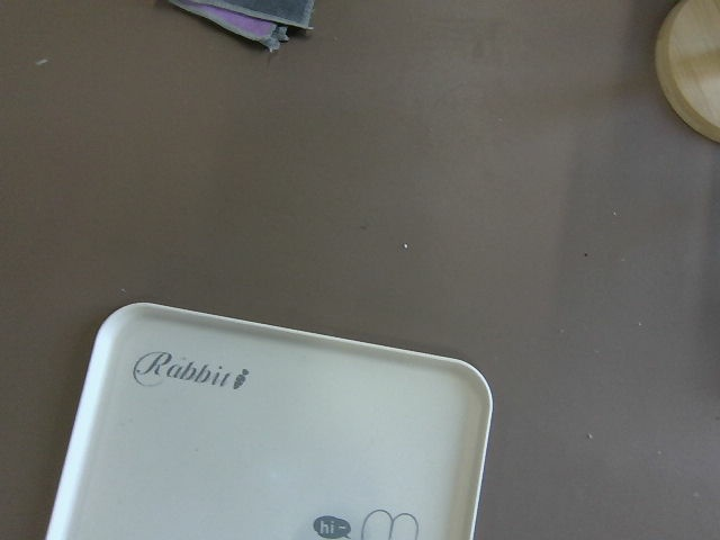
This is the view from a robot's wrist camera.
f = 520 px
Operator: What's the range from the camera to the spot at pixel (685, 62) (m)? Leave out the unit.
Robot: 0.440
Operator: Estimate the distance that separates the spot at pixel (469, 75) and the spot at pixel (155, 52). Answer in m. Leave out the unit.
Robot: 0.266
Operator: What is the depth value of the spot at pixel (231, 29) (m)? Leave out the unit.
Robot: 0.435
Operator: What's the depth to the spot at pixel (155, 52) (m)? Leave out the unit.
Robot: 0.437
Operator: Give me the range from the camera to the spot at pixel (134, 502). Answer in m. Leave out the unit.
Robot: 0.388
